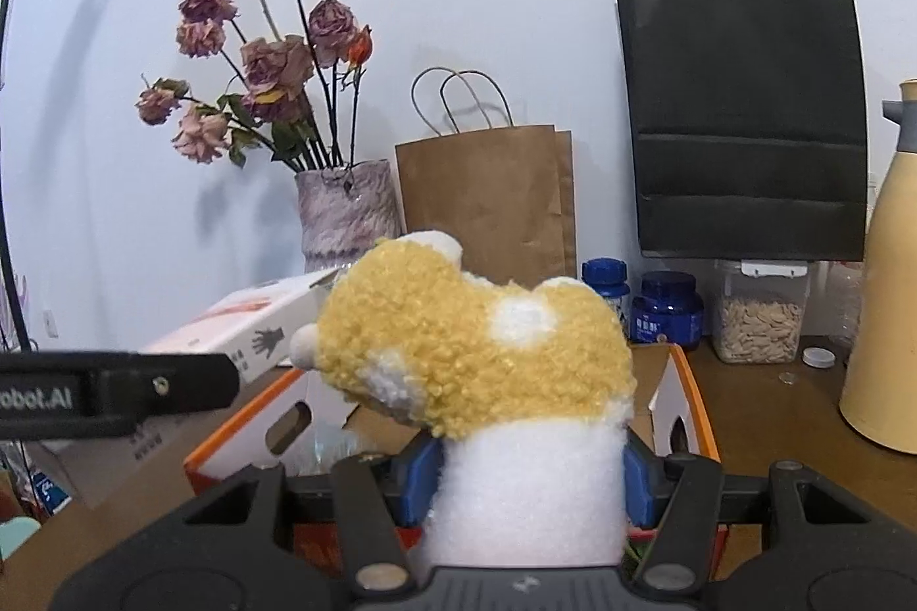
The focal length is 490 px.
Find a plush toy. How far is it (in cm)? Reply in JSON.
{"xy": [524, 379], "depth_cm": 12.3}
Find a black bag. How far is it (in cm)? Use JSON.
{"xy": [743, 61], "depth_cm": 41.1}
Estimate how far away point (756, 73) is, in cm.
41.2
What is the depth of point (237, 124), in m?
0.512
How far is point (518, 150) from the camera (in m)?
0.523
